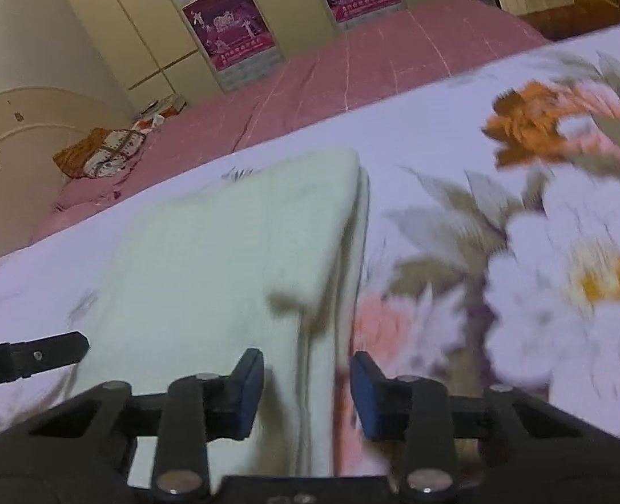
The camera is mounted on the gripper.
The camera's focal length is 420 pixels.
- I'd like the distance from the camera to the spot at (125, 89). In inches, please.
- 97.6 inches.
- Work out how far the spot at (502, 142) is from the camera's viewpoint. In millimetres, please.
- 272 millimetres.
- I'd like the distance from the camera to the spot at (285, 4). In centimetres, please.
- 215.7 centimetres.
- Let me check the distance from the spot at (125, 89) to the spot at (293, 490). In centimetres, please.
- 292.1 centimetres.
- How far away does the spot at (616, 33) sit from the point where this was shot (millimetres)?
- 316 millimetres.
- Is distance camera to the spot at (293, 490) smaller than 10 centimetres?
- Yes.
